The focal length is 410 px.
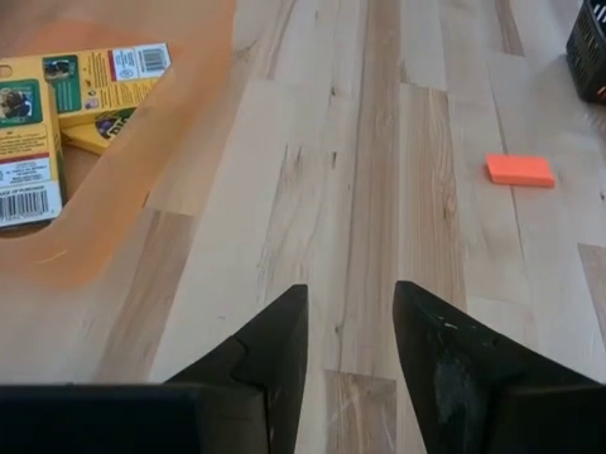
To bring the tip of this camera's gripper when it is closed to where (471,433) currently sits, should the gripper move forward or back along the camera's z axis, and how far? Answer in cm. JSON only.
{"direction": "back", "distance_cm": 4.5}

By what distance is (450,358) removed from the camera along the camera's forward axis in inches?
2.82

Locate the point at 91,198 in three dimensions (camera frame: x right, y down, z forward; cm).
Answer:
(-10.4, -1.4, 20.5)

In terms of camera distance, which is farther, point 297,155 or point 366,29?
point 366,29

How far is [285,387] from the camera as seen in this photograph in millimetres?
70

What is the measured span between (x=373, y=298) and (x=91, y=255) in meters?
0.162

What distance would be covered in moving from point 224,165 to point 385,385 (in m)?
0.181

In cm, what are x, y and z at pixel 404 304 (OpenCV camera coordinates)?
(2.4, 1.8, 9.5)

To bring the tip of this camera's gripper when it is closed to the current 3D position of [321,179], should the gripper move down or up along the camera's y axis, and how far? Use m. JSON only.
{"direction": "up", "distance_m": 0.054}

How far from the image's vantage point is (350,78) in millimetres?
364

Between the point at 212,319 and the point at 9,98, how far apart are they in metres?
0.195

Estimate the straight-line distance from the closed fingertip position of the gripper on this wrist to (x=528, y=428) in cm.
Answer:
6.1

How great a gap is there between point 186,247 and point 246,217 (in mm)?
43

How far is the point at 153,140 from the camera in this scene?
0.259 m

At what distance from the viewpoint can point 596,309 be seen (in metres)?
0.257

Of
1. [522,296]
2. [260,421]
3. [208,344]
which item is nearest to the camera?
[260,421]

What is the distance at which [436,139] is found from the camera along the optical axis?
331 mm

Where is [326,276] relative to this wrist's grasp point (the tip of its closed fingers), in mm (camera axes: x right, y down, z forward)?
(0, 11, 145)

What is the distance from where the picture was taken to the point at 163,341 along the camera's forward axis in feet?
0.735

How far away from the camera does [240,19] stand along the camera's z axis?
398mm

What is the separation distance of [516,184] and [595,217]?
0.062 m

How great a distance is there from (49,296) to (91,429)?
233 mm

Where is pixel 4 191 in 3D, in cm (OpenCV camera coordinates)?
(-17.7, -2.1, 24.7)

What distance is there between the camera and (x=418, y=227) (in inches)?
11.05

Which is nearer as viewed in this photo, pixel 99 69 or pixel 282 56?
pixel 99 69

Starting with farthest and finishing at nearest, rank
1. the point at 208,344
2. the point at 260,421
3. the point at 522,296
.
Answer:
the point at 522,296 → the point at 208,344 → the point at 260,421

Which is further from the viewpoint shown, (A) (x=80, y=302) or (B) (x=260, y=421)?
(A) (x=80, y=302)
